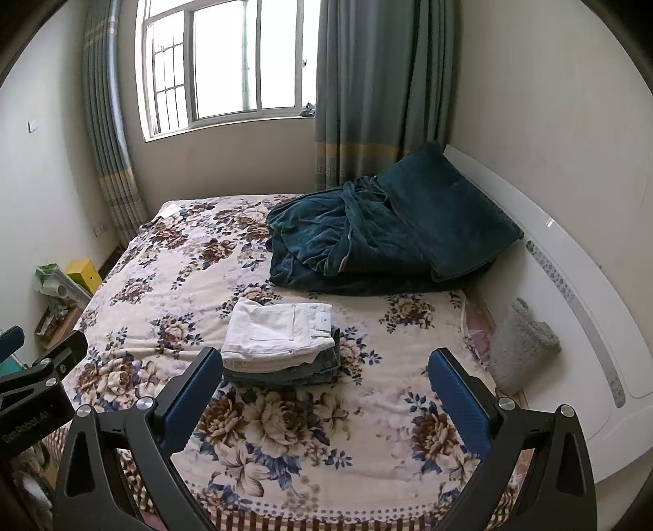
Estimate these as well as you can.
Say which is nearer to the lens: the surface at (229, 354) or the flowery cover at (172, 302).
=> The nearer one is the surface at (229, 354).
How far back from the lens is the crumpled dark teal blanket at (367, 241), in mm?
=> Close to 883 millimeters.
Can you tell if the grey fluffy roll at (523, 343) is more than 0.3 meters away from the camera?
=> yes
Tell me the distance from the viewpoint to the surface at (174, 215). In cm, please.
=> Roughly 137.2 centimeters.
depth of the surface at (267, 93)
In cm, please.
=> Roughly 138.0 centimeters from the viewpoint.
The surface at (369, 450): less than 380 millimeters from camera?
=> no
